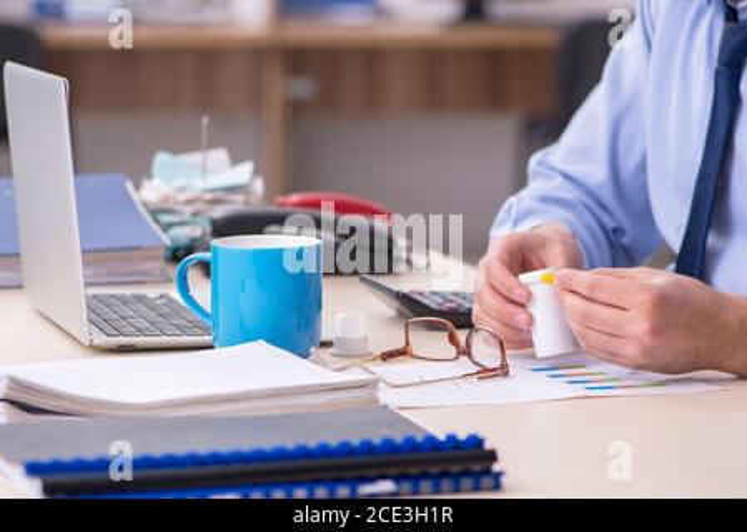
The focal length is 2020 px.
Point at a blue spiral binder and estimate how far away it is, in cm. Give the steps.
Pixel: (265, 454)
Endpoints: (25, 467), (484, 444)
Apparent size = sqrt((484 - 25)**2 + (467 - 444)**2) = 460 px
True size ~ 29.0 cm
Depth = focal length * true size / apparent size = 2020 * 29.0 / 460 = 127.3 cm
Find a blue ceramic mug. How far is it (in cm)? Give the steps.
Pixel: (262, 290)
Endpoints: (177, 273), (320, 303)
Apparent size = sqrt((320 - 177)**2 + (303 - 273)**2) = 146 px
True size ~ 11.4 cm
Depth = focal length * true size / apparent size = 2020 * 11.4 / 146 = 157.7 cm
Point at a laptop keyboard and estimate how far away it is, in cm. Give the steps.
Pixel: (143, 316)
Endpoints: (89, 310), (210, 328)
Apparent size = sqrt((210 - 89)**2 + (328 - 310)**2) = 122 px
True size ~ 10.7 cm
Depth = focal length * true size / apparent size = 2020 * 10.7 / 122 = 177.2 cm
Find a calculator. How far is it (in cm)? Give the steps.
Pixel: (425, 303)
Endpoints: (361, 281), (471, 313)
Apparent size = sqrt((471 - 361)**2 + (313 - 281)**2) = 115 px
True size ~ 10.1 cm
Depth = focal length * true size / apparent size = 2020 * 10.1 / 115 = 177.4 cm
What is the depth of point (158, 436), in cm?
133.5
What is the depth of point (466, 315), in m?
1.757
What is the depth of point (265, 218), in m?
2.069
